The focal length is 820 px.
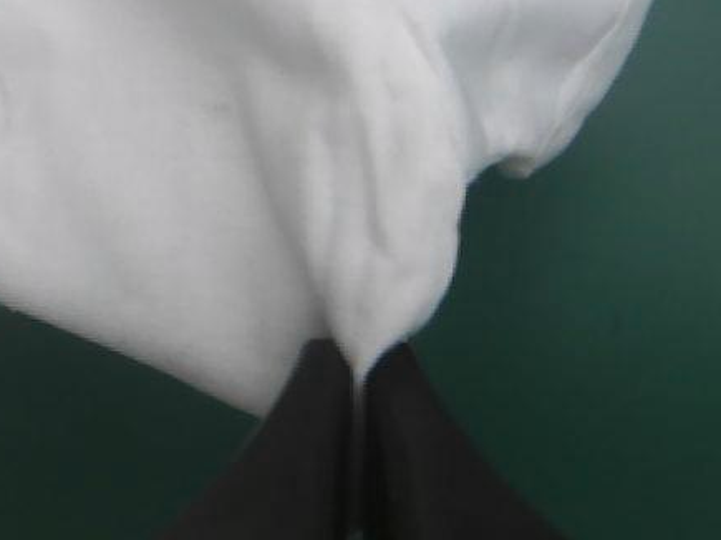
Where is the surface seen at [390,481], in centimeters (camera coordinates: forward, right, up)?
(8.6, 0.3, -2.1)

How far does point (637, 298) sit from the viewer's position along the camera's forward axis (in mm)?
203

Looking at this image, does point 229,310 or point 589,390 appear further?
point 589,390

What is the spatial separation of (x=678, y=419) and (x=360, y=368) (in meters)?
0.131

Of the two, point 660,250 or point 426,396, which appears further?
point 660,250

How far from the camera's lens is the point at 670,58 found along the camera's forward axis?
185 mm

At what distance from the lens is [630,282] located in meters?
0.201

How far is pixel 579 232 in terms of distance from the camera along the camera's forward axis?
199 mm

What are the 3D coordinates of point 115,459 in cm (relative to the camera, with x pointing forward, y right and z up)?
(22.9, -6.6, -5.1)

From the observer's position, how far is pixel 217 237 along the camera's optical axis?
136mm

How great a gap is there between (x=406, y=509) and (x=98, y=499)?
176 mm

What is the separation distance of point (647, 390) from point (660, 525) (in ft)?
0.122

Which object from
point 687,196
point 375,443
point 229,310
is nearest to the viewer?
point 375,443

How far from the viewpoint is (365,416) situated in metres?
0.105

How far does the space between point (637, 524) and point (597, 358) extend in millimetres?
46

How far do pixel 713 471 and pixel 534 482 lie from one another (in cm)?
4.4

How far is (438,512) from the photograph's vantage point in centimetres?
7.9

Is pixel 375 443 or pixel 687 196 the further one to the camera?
pixel 687 196

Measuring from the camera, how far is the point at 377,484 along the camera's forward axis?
0.095m

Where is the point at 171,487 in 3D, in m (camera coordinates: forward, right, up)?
(0.230, -0.051, -0.059)

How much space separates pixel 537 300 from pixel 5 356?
14.0 cm

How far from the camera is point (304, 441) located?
0.299ft

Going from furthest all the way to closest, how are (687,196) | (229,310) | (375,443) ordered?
(687,196), (229,310), (375,443)
